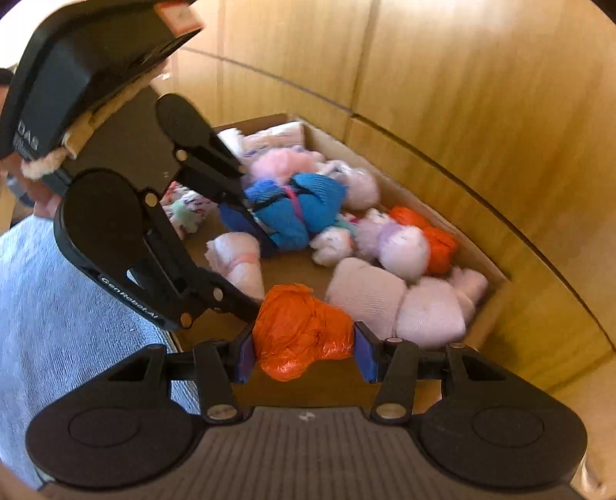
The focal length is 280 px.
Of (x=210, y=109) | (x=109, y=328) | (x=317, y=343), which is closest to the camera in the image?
(x=317, y=343)

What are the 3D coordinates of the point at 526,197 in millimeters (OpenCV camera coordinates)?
(148, -42, 149)

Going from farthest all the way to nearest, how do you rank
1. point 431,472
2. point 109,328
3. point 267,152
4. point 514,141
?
point 267,152 > point 109,328 > point 514,141 > point 431,472

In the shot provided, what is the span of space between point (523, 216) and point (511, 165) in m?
0.037

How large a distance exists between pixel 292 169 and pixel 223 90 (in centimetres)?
31.2

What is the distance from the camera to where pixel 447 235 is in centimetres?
20.7

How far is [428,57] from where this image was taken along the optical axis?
0.156 metres

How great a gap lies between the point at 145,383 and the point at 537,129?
226 millimetres

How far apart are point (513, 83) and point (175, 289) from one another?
8.71 inches

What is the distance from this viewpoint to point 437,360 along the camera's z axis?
0.080 m

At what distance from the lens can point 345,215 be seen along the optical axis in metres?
0.221

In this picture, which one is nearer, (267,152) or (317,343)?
(317,343)

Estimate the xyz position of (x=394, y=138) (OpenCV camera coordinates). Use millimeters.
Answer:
(74, -104, 222)

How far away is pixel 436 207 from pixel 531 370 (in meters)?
0.176

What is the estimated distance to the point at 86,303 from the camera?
17.2 centimetres

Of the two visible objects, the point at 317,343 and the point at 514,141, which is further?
the point at 514,141

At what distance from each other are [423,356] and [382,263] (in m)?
0.118

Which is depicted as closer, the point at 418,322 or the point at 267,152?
the point at 418,322

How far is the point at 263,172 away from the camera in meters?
0.222

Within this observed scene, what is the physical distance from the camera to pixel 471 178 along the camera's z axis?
18.0 cm

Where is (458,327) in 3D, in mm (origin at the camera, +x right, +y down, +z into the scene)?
(91, 41, 153)

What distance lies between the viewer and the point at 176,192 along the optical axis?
0.216 m

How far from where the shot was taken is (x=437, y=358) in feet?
0.265
